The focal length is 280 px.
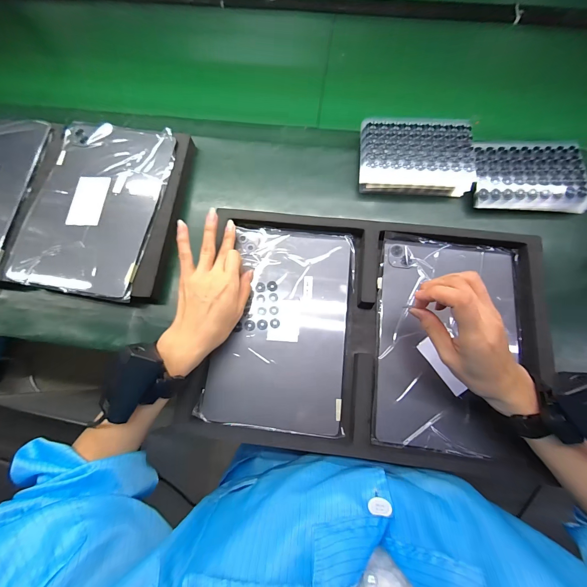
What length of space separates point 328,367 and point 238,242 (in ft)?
0.684

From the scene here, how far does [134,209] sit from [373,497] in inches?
17.67

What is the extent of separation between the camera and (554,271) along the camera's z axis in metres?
0.432

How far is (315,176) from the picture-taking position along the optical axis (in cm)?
44.1

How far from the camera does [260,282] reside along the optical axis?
379 mm

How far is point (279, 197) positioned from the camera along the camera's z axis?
17.13 inches

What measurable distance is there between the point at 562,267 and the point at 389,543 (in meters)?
0.456

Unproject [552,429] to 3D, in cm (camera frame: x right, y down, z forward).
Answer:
(23.1, 12.1, 25.1)

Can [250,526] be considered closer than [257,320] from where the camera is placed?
Yes

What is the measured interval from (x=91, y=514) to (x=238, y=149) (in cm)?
48.3

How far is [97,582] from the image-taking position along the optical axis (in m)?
0.200

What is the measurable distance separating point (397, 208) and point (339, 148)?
13.4 centimetres

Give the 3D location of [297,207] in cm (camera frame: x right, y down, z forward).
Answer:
(0.7, -13.1, 43.0)

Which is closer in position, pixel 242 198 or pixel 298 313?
pixel 298 313

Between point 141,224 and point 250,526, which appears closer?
point 250,526

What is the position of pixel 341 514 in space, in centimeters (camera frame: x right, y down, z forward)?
(4.0, 18.5, 23.5)

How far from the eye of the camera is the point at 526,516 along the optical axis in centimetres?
53.9

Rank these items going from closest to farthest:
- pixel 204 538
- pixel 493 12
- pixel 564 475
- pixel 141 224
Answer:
1. pixel 204 538
2. pixel 564 475
3. pixel 141 224
4. pixel 493 12

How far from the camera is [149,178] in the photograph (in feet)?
1.349

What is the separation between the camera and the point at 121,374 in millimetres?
246

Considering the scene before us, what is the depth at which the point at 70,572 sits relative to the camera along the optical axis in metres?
0.190

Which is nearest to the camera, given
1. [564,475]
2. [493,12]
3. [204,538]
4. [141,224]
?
[204,538]

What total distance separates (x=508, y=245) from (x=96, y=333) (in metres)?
0.573
